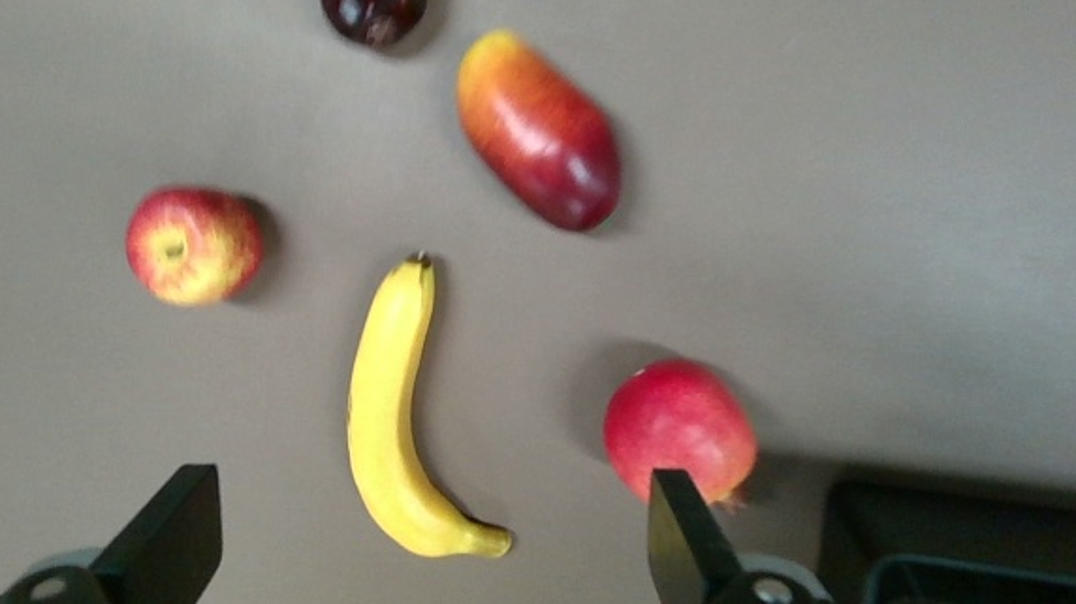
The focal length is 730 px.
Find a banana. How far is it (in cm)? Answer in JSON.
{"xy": [412, 512], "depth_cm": 43.7}
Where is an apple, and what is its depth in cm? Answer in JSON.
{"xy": [196, 249], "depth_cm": 41.6}
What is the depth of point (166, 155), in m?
0.485
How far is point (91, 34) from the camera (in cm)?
48.9
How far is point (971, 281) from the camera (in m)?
0.396
